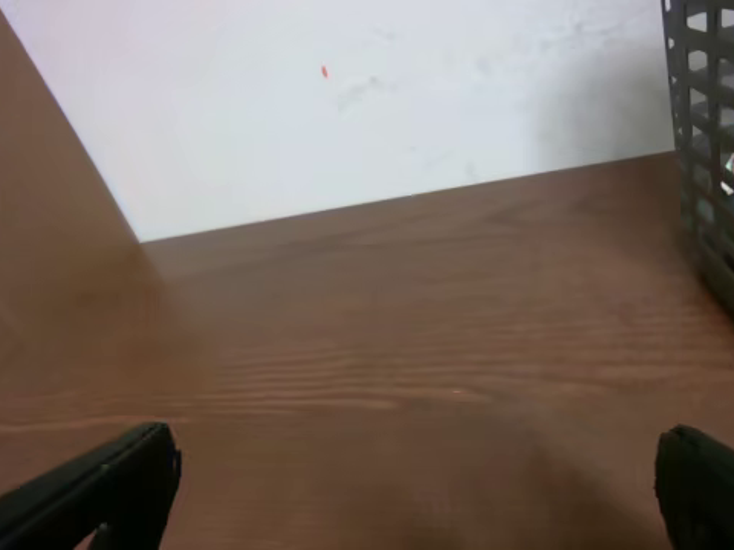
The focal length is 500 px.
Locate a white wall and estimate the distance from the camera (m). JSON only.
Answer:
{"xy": [381, 93], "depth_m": 0.579}

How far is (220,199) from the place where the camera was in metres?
0.702

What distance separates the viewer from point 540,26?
505 millimetres

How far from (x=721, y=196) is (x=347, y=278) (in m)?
0.329

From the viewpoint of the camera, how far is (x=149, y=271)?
0.667 m

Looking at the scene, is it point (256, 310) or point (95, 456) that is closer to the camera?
point (95, 456)

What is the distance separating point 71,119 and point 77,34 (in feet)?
0.370

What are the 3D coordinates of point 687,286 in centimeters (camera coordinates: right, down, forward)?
(23.9, 0.9, 34.7)

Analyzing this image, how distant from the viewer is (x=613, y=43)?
0.498 meters

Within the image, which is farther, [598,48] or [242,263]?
[242,263]

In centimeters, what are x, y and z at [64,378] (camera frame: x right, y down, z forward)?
(-28.6, 9.8, 49.8)

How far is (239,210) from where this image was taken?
0.706 meters

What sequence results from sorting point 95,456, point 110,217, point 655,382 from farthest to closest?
point 110,217, point 655,382, point 95,456

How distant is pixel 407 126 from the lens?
59.3 centimetres

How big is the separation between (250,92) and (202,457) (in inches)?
17.05

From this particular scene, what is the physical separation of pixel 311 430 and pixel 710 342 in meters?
0.269

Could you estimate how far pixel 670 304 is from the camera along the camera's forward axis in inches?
13.29

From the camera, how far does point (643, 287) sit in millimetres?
362
